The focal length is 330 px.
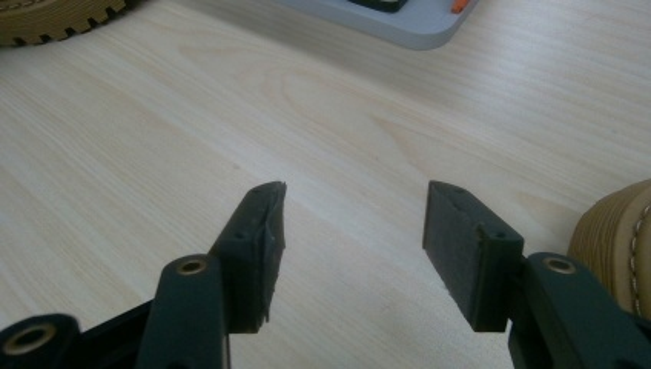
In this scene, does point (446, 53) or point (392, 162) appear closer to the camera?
point (392, 162)

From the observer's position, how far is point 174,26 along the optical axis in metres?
0.258

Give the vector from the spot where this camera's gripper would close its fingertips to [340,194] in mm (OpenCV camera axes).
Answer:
(-1, -1, 64)

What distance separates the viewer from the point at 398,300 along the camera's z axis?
14.8 cm

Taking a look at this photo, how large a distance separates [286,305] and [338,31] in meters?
0.190

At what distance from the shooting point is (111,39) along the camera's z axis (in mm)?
257

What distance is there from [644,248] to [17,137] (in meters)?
0.328

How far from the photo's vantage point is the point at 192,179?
188mm

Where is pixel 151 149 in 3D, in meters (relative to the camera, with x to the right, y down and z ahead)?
(-0.105, -0.021, 0.201)

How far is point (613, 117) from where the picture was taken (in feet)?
0.599

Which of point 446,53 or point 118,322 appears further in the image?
point 446,53

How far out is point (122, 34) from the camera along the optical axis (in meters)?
0.259

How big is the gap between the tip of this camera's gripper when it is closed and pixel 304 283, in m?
0.061

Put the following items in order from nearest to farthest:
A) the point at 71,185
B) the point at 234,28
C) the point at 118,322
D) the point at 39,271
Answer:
the point at 118,322 → the point at 39,271 → the point at 71,185 → the point at 234,28

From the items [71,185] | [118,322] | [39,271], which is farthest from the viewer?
[71,185]

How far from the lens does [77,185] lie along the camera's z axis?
19.3 centimetres

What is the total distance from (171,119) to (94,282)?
0.103 meters

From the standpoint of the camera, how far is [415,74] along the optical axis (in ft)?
0.698

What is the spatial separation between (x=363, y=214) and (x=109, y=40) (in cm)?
24.1

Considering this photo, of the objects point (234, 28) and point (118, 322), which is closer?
point (118, 322)

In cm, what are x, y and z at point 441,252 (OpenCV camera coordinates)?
(3.2, 1.9, 9.1)

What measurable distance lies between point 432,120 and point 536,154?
0.057 meters

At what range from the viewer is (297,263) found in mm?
160

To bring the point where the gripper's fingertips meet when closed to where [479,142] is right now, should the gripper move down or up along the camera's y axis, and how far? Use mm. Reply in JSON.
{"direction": "up", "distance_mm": 30}

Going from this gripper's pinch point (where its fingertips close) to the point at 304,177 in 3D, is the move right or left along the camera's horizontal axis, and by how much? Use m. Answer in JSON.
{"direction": "left", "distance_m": 0.020}

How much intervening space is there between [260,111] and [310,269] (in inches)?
4.15

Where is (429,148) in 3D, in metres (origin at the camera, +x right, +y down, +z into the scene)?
(0.058, -0.020, 0.185)
